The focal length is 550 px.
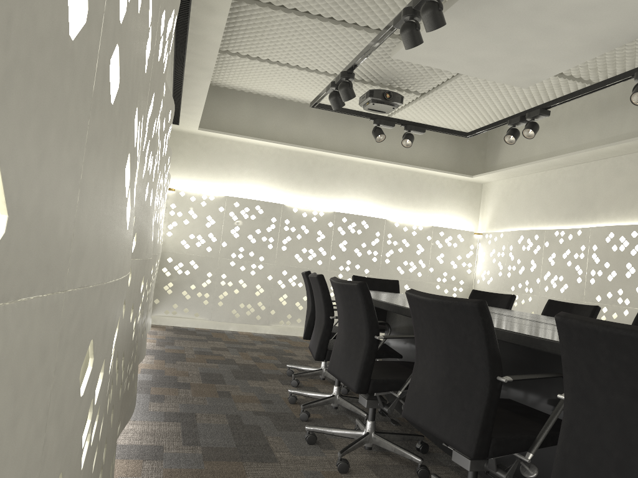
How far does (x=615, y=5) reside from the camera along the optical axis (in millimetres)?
2551

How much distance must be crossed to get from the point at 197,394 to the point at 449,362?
1844 mm

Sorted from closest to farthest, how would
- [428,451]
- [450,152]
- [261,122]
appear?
[428,451], [261,122], [450,152]

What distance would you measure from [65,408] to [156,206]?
225 cm

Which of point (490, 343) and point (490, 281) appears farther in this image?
point (490, 281)

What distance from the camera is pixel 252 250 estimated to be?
5827mm

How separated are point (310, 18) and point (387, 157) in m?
2.76

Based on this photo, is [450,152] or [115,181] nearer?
[115,181]

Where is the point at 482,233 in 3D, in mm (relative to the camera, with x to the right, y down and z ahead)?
(1915, -62, 6468)

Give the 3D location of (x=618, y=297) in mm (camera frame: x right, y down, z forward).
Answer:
(2409, 473, 4436)

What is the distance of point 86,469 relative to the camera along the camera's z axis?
0.68 metres

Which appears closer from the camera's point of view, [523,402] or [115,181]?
[115,181]

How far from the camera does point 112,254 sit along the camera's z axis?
542 millimetres

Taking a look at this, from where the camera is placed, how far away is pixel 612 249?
4528 millimetres

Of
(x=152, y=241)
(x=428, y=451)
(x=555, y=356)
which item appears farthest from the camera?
(x=428, y=451)

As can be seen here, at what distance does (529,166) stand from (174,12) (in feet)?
16.0

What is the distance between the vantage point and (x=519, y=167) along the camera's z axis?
5.56m

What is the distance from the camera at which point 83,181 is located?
0.41m

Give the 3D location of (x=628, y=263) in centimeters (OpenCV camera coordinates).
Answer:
(250, 20, 445)

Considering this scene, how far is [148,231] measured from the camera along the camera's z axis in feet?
5.36

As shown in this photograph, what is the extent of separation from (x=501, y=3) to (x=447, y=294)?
13.8ft

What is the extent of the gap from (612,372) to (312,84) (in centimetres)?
446

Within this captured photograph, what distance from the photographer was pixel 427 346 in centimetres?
183
